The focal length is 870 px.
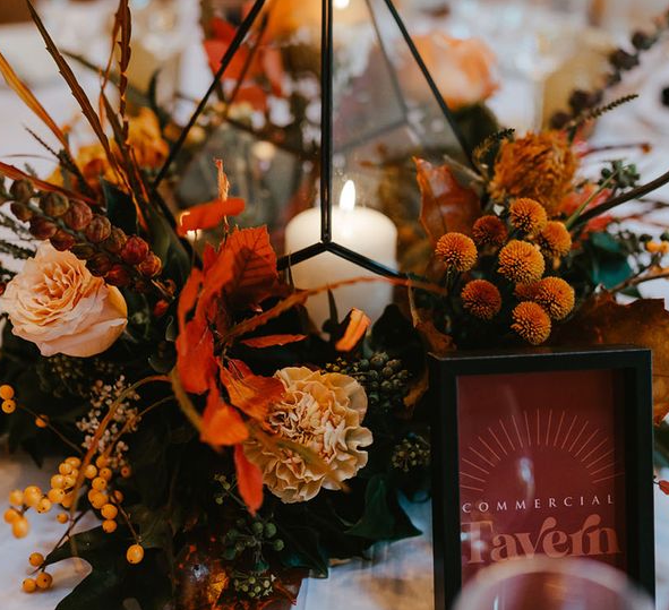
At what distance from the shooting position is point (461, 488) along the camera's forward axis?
1.73 ft

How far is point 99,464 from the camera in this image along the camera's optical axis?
1.82ft

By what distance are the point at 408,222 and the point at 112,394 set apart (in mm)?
277

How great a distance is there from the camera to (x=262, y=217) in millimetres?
848

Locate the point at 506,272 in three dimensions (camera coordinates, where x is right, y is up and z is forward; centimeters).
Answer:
(11, 2, 55)

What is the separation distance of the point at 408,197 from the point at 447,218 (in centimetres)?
9

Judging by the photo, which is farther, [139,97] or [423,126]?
[139,97]

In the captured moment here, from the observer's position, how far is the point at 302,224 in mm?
652

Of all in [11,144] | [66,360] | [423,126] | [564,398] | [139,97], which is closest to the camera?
[564,398]

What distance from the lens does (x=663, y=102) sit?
1.32 m

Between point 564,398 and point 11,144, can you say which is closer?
point 564,398

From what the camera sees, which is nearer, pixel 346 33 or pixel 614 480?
pixel 614 480

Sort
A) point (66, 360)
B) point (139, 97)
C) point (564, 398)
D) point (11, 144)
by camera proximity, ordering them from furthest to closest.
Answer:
point (11, 144) → point (139, 97) → point (66, 360) → point (564, 398)

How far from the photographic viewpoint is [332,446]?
0.54 meters

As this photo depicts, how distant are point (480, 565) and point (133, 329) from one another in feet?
0.91

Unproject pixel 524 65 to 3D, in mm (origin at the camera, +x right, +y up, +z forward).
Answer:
(310, 392, 1411)

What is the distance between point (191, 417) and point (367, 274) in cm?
26

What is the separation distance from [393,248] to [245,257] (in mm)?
180

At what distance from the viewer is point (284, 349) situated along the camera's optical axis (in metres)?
0.60

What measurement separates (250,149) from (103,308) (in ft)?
1.38

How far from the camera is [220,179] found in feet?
1.65

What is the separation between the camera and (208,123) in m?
0.89

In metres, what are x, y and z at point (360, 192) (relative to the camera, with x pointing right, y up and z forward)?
(0.02, 0.09, 0.67)
